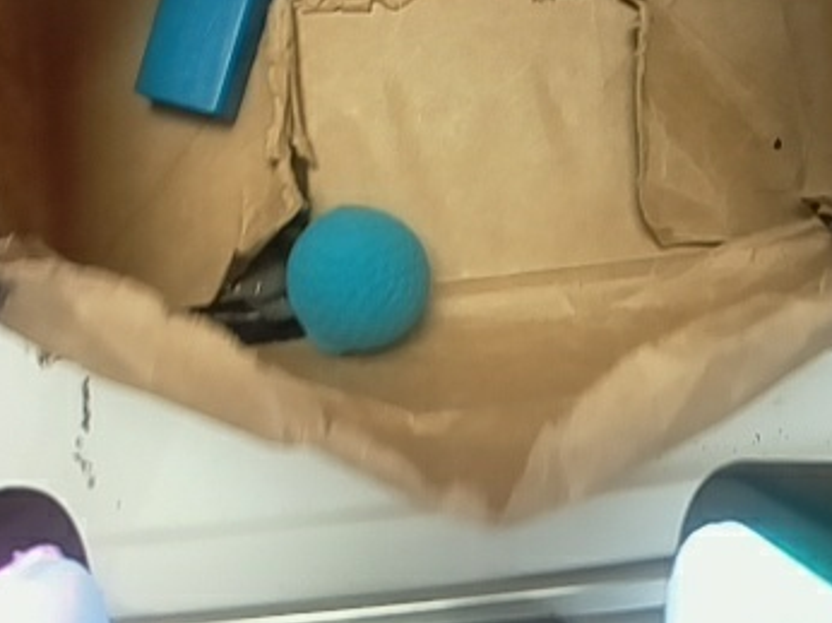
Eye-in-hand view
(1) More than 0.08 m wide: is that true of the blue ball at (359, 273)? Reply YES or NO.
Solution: NO
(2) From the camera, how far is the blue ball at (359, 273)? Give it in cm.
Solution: 21.9
